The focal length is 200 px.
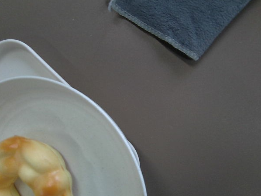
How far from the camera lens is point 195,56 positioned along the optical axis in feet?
0.706

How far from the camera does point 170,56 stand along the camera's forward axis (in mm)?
222

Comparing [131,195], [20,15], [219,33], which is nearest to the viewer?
[131,195]

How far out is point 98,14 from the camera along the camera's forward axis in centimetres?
23.0

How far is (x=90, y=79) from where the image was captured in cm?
23.4

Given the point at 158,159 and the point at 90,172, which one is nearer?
the point at 90,172

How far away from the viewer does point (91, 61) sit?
0.233 meters

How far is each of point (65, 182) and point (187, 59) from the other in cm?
17.2

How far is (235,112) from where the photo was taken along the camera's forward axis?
0.711ft

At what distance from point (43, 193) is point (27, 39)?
174 millimetres

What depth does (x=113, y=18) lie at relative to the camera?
8.97 inches

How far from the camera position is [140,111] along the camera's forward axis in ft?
0.750

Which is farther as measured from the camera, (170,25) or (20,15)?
(20,15)

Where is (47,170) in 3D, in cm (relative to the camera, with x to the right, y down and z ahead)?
(-7.2, 6.3, 17.3)

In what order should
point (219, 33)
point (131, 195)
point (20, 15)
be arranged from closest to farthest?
1. point (131, 195)
2. point (219, 33)
3. point (20, 15)

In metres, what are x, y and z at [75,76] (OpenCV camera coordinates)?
(-0.065, -0.025, 0.236)

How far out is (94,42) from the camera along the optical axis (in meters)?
0.232

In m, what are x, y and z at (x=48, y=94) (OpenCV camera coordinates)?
(-0.074, -0.004, 0.181)

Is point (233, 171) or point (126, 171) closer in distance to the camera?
point (126, 171)

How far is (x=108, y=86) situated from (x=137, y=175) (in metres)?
0.108

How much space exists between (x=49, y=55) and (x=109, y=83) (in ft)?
0.260

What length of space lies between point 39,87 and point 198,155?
0.177m

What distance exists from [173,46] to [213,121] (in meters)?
0.093
